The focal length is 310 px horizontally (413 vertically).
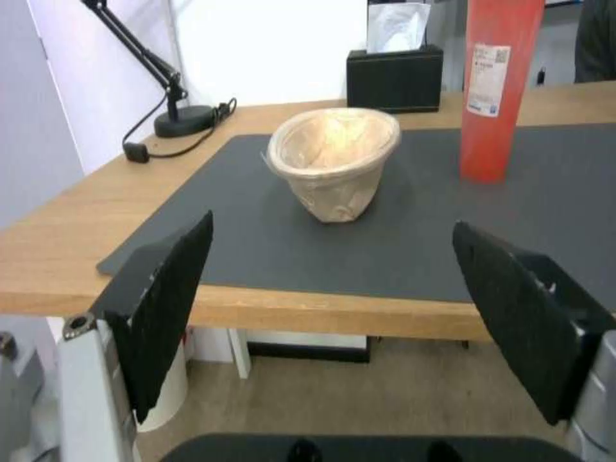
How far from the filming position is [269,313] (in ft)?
0.881

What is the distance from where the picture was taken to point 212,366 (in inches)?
48.21

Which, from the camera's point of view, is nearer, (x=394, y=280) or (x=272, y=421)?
(x=394, y=280)

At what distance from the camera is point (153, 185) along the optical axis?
49.6 cm

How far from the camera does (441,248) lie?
0.985 feet

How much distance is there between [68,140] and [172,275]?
3.721 feet

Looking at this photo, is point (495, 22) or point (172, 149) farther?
point (172, 149)

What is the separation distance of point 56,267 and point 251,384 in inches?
35.44

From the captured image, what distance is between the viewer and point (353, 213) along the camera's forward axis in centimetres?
34.0

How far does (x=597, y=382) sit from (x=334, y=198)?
25.2 centimetres

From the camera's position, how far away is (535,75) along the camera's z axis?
7.426 ft

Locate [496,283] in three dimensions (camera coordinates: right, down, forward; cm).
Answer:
(5.9, 1.2, 9.9)

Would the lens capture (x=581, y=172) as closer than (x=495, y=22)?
No

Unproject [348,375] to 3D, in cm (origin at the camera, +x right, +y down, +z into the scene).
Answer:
(14.2, 39.2, 114.9)

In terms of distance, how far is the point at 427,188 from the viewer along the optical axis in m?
0.398

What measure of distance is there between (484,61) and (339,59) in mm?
515

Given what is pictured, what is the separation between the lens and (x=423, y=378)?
3.642 ft

